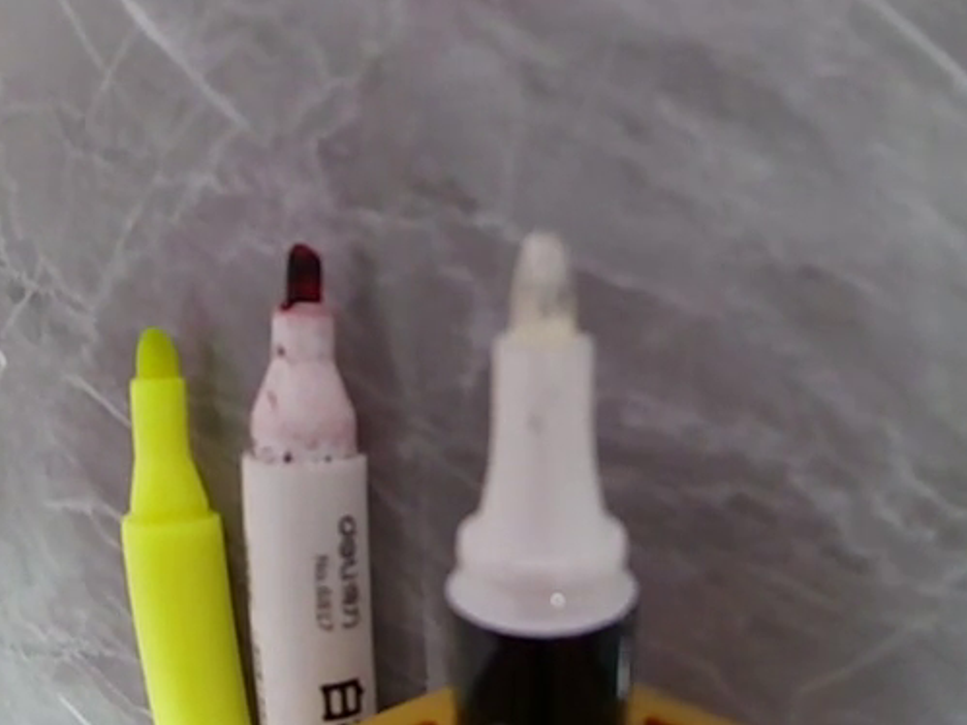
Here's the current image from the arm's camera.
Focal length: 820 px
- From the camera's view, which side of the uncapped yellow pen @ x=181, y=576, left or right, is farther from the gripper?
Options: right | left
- left
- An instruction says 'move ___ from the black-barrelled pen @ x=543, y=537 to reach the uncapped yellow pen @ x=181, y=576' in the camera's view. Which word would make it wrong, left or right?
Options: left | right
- right
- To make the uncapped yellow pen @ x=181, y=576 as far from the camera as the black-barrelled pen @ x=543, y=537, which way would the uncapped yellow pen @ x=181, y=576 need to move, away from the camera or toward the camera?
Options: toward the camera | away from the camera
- toward the camera
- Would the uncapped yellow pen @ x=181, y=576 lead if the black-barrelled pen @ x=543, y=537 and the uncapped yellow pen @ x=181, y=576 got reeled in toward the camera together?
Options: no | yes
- no
